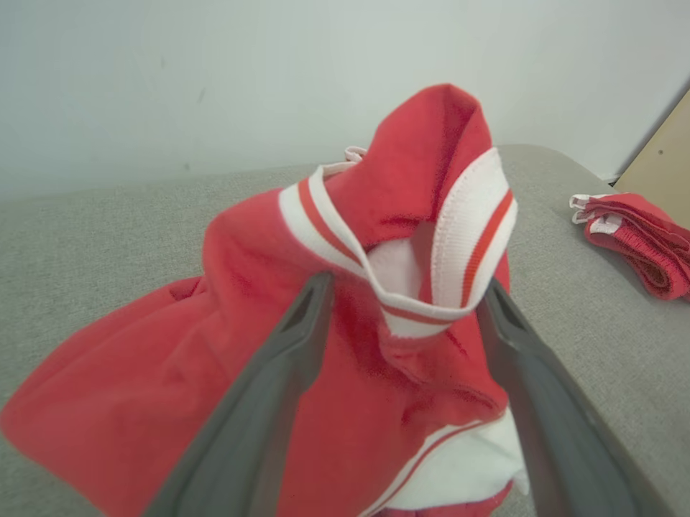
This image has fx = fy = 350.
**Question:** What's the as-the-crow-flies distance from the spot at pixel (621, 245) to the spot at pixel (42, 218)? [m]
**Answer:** 0.452 m

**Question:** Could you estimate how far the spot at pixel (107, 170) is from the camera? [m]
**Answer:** 0.436 m

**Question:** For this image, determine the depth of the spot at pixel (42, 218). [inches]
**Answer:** 9.5 in

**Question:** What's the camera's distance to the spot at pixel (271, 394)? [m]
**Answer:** 0.069 m

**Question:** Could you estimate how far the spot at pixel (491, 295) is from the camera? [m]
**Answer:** 0.088 m

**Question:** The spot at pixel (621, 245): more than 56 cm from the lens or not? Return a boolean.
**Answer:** false

